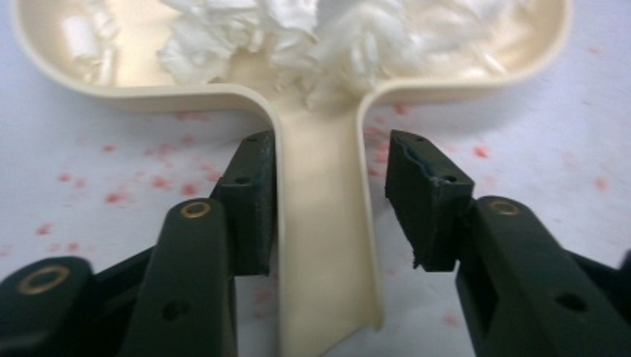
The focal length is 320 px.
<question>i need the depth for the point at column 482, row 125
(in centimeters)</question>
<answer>The camera is 11.8 centimeters from the point at column 482, row 125.</answer>
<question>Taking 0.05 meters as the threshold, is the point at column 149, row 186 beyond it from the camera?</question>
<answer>Yes.</answer>
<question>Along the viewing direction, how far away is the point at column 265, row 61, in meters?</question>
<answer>That's 0.101 meters.</answer>
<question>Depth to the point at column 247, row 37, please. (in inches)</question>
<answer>Approximately 3.8 inches.</answer>
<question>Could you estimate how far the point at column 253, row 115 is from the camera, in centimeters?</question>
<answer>That's 10.3 centimeters.</answer>
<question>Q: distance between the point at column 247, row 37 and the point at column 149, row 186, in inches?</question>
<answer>roughly 2.3 inches</answer>
